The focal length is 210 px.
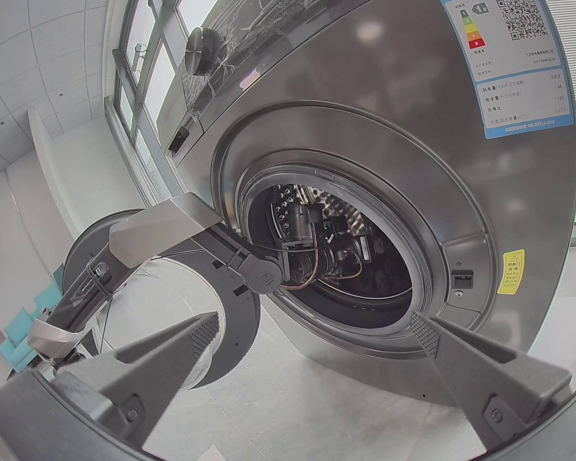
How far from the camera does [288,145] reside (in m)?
0.208

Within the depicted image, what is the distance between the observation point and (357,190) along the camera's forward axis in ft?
0.614

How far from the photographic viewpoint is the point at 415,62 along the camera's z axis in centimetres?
9.1

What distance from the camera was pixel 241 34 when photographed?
0.142 metres

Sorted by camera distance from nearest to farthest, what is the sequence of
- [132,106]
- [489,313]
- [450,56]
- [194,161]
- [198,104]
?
[450,56] → [489,313] → [198,104] → [194,161] → [132,106]

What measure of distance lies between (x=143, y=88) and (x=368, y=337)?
9.543 ft

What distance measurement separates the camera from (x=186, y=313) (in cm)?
35.3

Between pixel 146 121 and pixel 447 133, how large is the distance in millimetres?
3105

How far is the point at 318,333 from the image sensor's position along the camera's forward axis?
44.8 centimetres

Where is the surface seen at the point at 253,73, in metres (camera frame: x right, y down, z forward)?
(-0.038, -0.152, 0.168)

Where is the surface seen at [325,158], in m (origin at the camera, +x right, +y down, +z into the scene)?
(0.036, -0.071, 0.192)

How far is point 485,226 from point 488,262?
0.040 m

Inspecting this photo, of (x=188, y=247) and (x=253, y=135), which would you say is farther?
(x=188, y=247)

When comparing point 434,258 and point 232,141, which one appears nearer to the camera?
point 434,258

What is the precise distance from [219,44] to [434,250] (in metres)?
0.311

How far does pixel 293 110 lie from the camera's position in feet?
0.568

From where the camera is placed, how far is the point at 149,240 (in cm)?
23.9

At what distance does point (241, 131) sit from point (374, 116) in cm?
16.4

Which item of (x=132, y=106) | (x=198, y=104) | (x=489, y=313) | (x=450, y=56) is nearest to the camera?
(x=450, y=56)

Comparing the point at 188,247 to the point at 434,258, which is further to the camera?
the point at 188,247

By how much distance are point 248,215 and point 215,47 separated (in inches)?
9.69

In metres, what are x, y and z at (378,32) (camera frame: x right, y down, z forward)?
(0.057, -0.130, 0.091)

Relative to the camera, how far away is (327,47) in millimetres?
117
